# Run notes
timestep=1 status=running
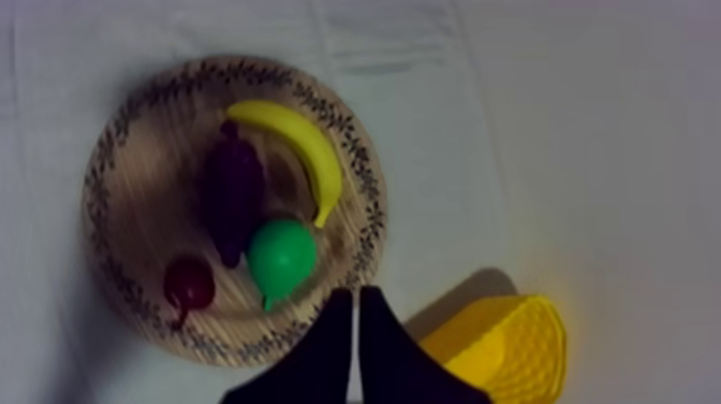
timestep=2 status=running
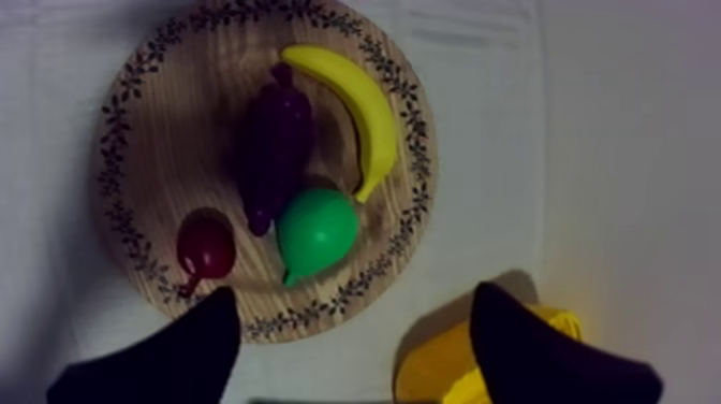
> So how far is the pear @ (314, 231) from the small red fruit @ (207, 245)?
7.9 cm.
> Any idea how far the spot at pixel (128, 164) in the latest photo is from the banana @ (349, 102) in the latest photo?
18.5 cm.
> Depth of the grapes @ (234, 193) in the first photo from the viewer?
32.9 cm.
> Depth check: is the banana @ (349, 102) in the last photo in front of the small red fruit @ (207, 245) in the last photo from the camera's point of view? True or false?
False.
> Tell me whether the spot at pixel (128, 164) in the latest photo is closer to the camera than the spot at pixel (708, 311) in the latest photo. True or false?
True.
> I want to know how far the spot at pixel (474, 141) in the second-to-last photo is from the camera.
52.2 cm.
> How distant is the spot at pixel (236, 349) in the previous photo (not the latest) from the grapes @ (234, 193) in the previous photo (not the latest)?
15.1 cm.
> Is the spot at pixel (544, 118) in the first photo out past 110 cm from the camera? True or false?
False.
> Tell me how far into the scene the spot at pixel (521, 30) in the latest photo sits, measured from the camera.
44.3 cm.
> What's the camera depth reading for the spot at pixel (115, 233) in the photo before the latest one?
32.1 cm.
